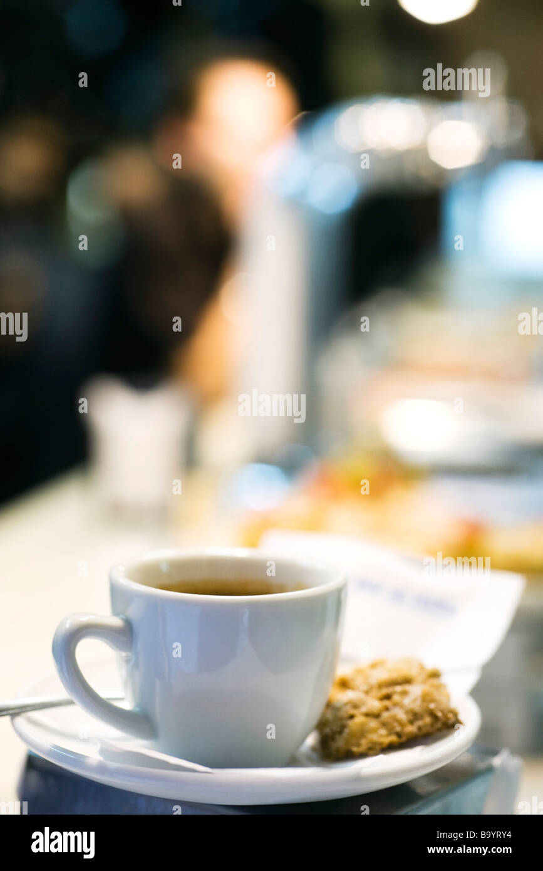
Operator: Width across the white espresso cup, please.
(A) 7.8cm (B) 12.4cm
Robot: A
Operator: How wide does the hand have to open to take the coffee cup handle? (in cm)
Robot: 2.1cm
Operator: Camera distance of the coffee cup handle?
(A) 39.5cm (B) 27.8cm (C) 56.2cm (D) 19.5cm
Robot: A
Operator: Please, the length of the cup rim?
(A) 6.9cm (B) 17.4cm (C) 10.9cm
Robot: A
Operator: The white saucer, length end to end?
(A) 12.0cm (B) 7.8cm
Robot: A
